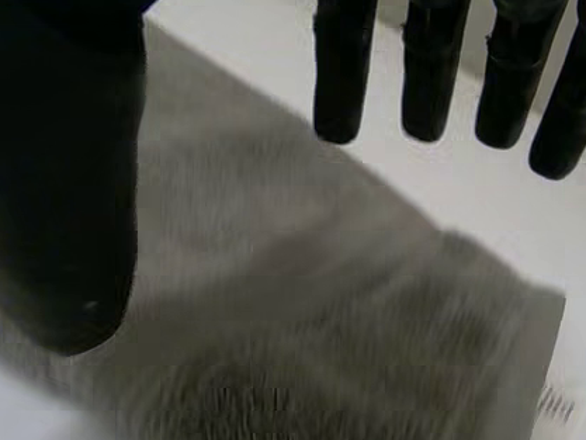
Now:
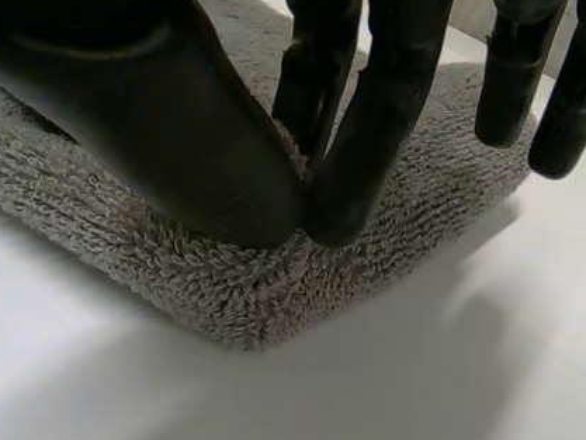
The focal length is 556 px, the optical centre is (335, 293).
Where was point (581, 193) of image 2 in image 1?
[420, 163]
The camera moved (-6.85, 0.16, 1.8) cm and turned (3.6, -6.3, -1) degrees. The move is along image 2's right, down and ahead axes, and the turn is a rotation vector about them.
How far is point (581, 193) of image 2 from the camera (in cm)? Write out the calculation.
Match in image 1: (420, 163)
Lens distortion: small
Corrected for the turn = (420, 163) rotated by (-3.6, 6.3, 1) degrees = (484, 199)
Disparity in x = 484 - 581 = -97 px
Pixels from centre = 484 - 335 = 149 px
Depth = (focal length × move right - pixels from centre × move ahead) / disparity = (556 × (-6.85) - 149 × 1.8) / (-97) = (-3808.6 - 268.2) / (-97) = -4076.8 / (-97) = 42.0 cm
